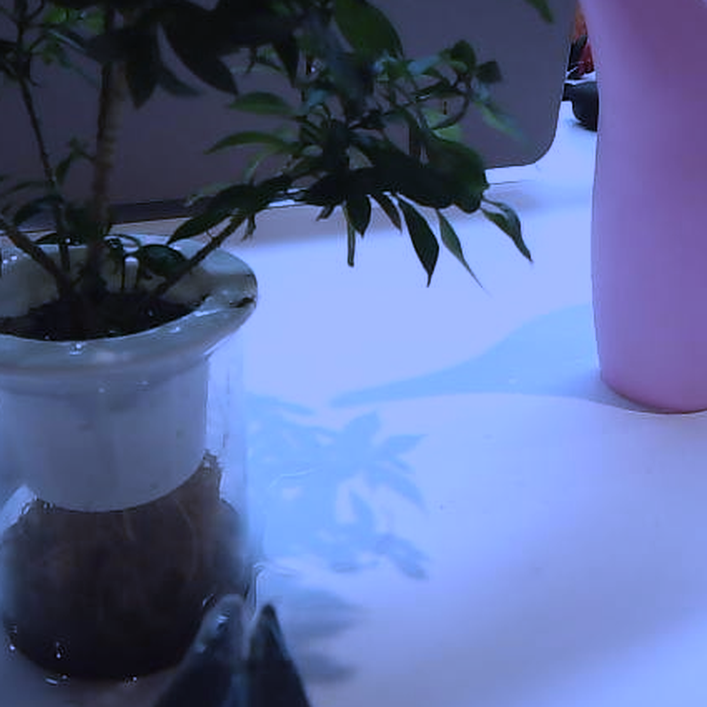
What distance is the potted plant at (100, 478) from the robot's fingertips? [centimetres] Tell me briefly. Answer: 16.5 cm away.
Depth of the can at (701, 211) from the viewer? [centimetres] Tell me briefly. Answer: About 37.4 cm.
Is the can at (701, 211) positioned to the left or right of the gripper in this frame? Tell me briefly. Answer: Confirmed: right.
